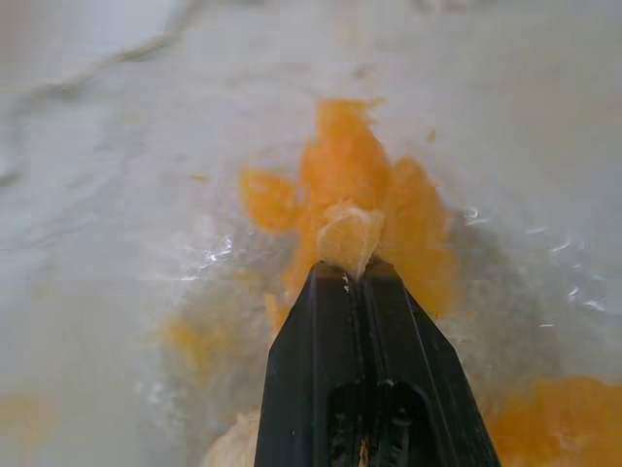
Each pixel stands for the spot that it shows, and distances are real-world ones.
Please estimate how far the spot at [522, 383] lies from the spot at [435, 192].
5.9 cm or so.
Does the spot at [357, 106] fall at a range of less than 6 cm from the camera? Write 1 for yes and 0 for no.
0
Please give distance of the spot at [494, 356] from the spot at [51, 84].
~18.0 cm
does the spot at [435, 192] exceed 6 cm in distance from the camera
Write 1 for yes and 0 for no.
1
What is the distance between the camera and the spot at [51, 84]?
Maybe 14.3 cm.
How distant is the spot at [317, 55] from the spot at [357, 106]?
Just about 2.5 cm.
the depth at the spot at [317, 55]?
Approximately 13.1 cm.
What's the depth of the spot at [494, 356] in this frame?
10.8 cm from the camera.
